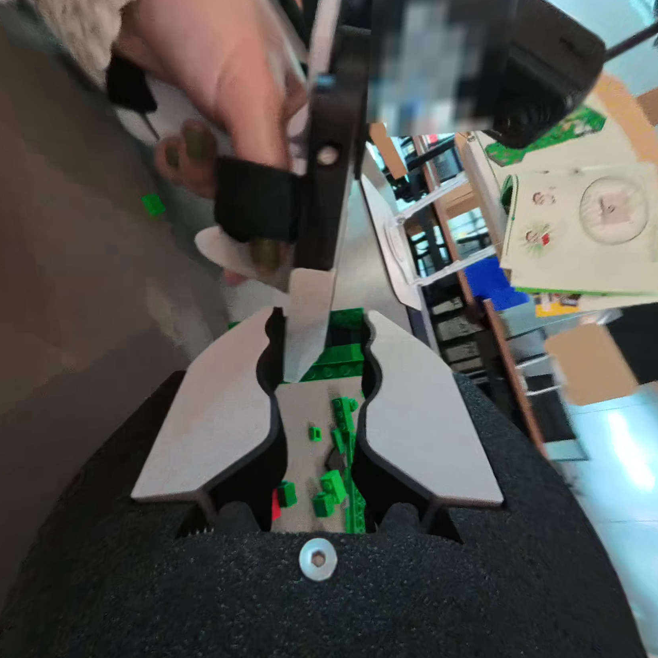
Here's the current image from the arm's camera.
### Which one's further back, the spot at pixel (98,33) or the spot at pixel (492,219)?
The spot at pixel (492,219).

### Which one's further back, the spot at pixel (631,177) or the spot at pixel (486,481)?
The spot at pixel (631,177).

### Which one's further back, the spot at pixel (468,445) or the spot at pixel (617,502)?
The spot at pixel (617,502).

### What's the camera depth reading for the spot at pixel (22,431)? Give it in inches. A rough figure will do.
It's 3 inches away.

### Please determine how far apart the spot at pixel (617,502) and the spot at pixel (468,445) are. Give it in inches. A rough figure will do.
Looks like 159 inches.

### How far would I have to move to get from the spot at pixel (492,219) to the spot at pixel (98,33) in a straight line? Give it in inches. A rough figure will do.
Approximately 19 inches.

